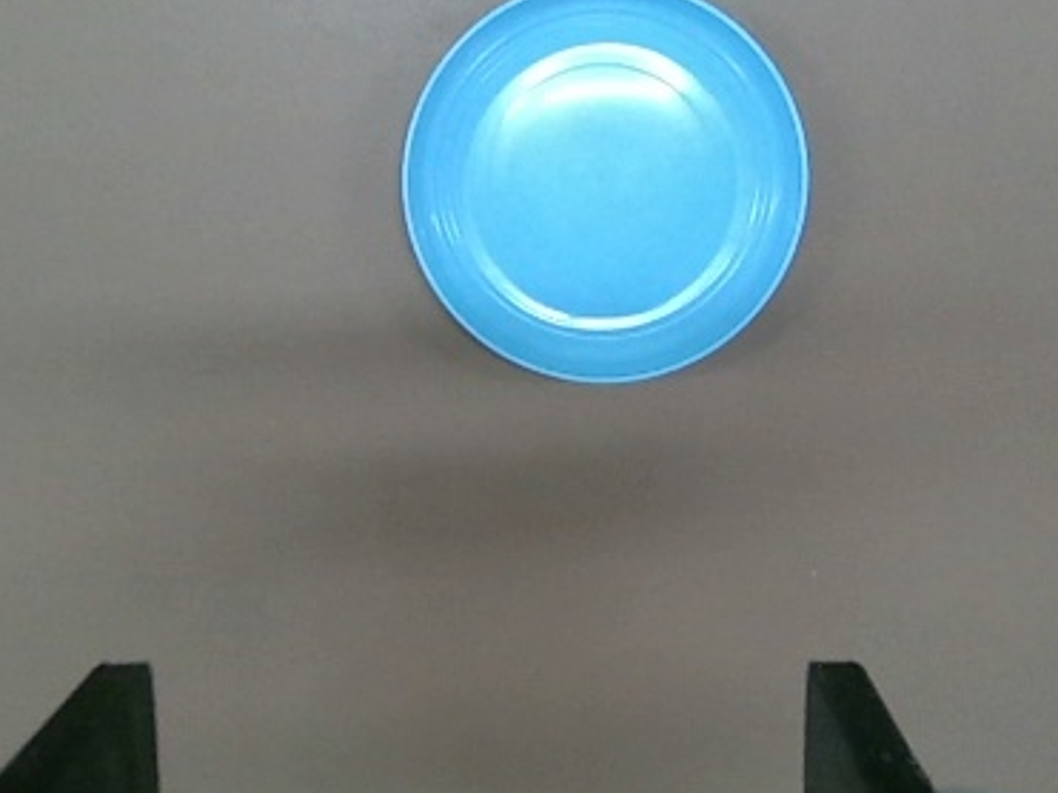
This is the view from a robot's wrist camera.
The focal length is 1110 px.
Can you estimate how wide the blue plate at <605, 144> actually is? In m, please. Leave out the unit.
0.197
